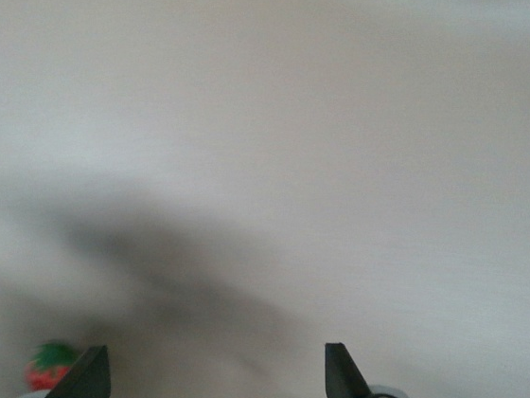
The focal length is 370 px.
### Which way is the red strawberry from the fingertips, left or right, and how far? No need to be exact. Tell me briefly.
0.12 metres left.

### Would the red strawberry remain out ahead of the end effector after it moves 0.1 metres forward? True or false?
False

